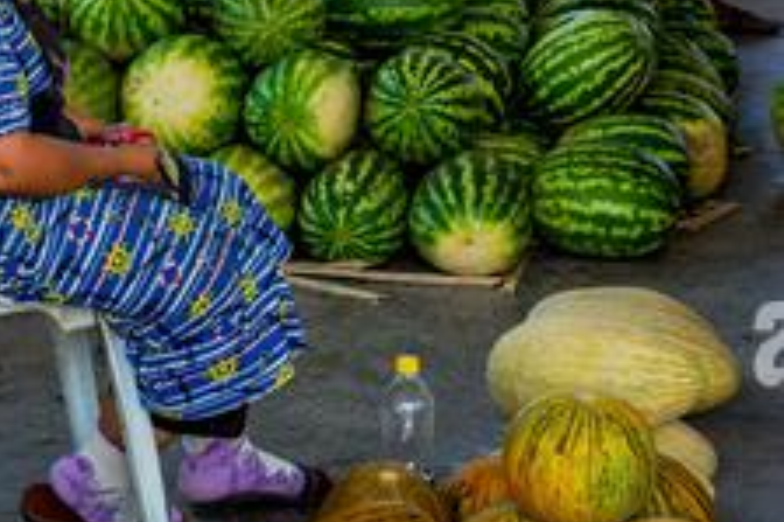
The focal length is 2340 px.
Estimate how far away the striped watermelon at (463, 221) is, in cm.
514.1
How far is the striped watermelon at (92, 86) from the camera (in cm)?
545.3
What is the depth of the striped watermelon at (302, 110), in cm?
527.7
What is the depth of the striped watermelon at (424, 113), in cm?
527.3
